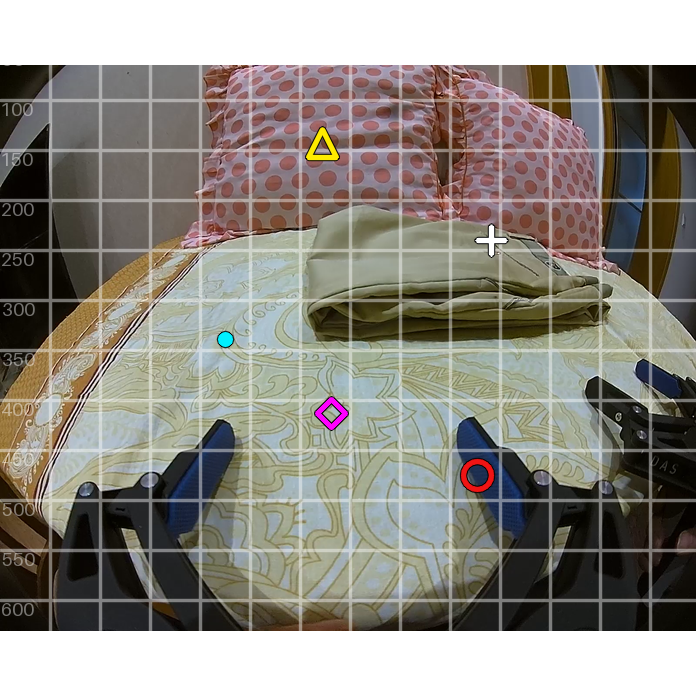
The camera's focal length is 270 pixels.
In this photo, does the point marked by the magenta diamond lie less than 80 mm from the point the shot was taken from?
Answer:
No.
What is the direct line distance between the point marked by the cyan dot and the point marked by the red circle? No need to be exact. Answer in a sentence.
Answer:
The distance is about 166 mm.
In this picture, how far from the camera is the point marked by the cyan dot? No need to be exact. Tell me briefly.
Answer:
Close to 169 mm.
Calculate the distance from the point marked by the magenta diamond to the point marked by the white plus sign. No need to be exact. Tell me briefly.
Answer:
Around 324 mm.
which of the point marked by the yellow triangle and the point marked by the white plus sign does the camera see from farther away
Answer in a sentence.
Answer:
The point marked by the yellow triangle is further away.
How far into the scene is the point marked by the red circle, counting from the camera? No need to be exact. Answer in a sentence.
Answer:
It's 85 mm away.
